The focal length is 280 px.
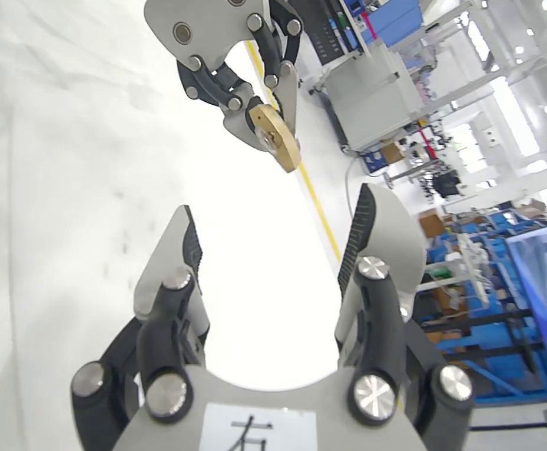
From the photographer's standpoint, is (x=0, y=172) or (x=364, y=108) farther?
(x=364, y=108)

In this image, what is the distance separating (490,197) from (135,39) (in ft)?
23.317

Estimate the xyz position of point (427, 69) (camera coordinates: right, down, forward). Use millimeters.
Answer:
(1559, -1562, 2693)

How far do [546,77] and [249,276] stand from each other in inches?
301.09

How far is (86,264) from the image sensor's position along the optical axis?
0.210 meters

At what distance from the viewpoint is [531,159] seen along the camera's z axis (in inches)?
210.34

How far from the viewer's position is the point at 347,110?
3061 millimetres

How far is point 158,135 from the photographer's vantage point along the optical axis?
0.981ft

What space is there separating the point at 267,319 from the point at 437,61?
3.368m

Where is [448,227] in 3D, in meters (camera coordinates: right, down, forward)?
(3.212, 0.025, 5.143)

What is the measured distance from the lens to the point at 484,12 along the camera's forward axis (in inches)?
91.84

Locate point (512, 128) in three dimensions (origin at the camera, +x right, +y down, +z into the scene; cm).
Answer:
(483.9, -195.2, 543.4)

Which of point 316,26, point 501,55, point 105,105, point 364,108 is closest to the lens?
point 105,105

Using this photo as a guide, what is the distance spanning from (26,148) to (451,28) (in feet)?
11.644

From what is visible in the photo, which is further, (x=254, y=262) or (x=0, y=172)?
(x=254, y=262)

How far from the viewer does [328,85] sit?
122.03 inches

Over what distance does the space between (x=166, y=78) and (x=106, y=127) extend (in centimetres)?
12.3

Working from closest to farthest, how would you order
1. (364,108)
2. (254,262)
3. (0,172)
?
1. (0,172)
2. (254,262)
3. (364,108)

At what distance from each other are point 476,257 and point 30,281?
10.544 ft

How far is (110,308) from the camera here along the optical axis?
0.214 metres

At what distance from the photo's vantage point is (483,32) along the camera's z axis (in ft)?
7.452

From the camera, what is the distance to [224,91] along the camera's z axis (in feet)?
0.668

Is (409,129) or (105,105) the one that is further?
(409,129)
